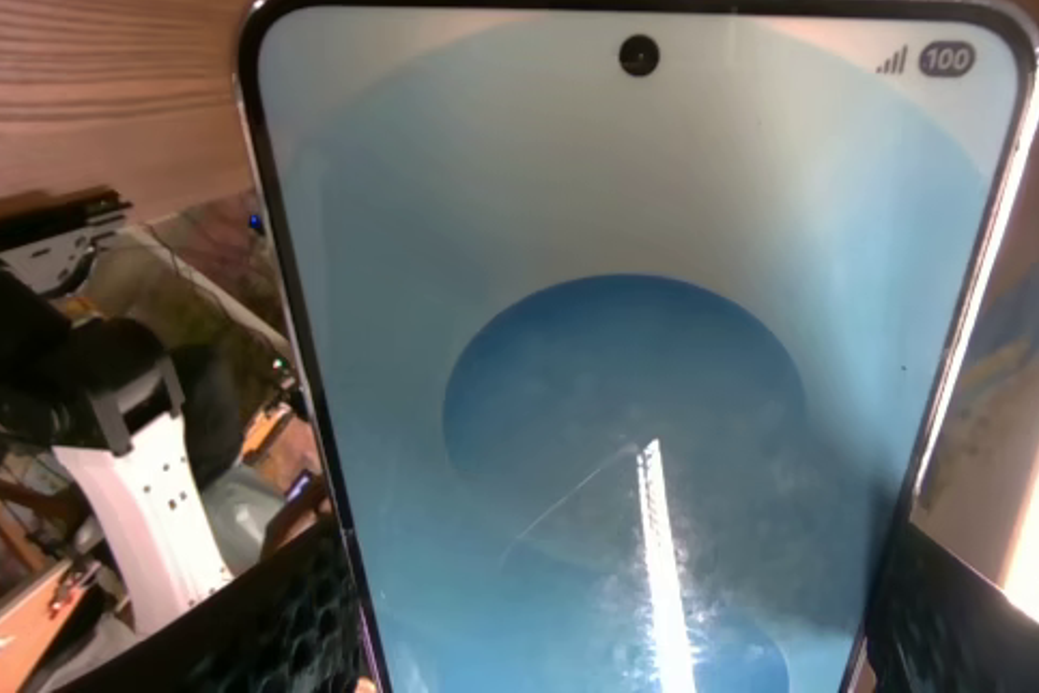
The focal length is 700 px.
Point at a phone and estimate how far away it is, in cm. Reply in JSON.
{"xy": [639, 199], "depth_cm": 6.3}
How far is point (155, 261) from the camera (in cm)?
202.9
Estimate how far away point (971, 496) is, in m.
2.252
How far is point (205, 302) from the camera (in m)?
2.047
